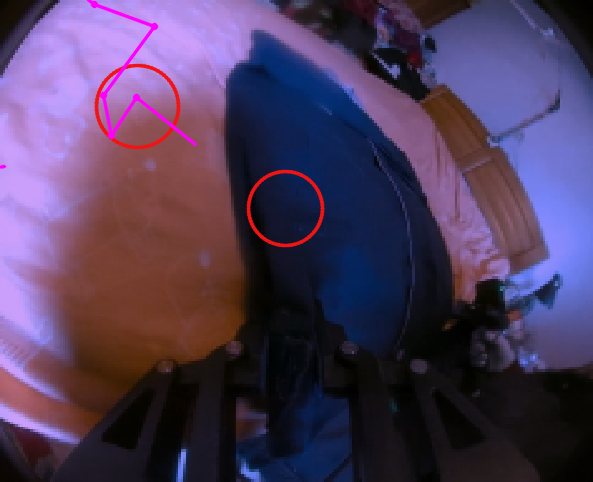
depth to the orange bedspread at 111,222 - 6.7 cm.
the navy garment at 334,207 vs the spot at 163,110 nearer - The spot at 163,110.
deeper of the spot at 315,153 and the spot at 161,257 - The spot at 315,153.
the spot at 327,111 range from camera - 30.0 cm.
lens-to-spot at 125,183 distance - 7.4 cm.
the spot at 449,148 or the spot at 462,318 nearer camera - The spot at 462,318.
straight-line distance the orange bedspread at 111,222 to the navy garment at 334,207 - 16.6 cm.
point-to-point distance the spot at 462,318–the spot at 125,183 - 53.3 cm.
